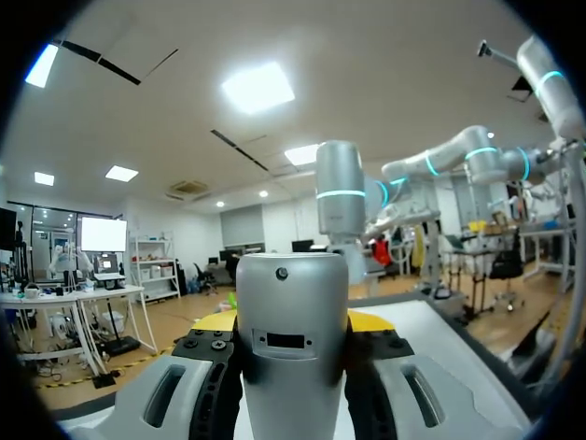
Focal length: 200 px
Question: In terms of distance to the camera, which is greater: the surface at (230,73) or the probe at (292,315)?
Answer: surface at (230,73)

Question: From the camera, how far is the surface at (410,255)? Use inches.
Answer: 163.5

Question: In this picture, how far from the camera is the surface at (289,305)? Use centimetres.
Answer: 6.9

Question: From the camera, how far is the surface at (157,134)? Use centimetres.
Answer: 204.7

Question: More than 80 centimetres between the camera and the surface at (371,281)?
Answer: Yes

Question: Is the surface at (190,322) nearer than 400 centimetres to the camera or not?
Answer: Yes

